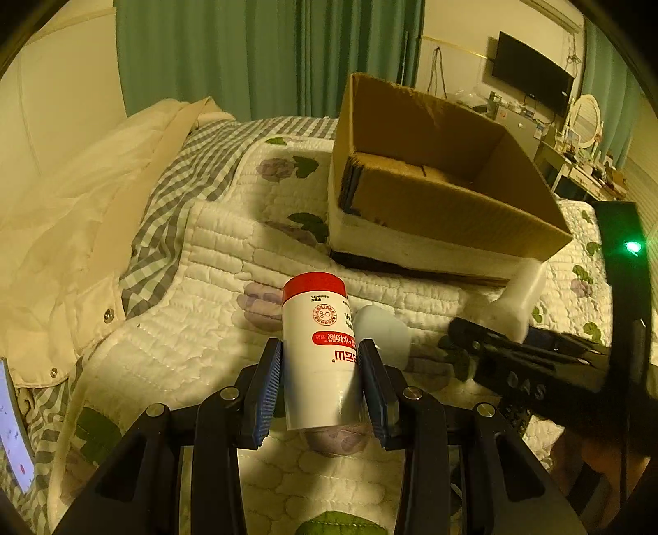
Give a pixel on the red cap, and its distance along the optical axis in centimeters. <314, 282>, 12.2cm
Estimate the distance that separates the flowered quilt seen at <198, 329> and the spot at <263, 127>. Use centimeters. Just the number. 37.7
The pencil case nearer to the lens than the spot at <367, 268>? Can't see any pencil case.
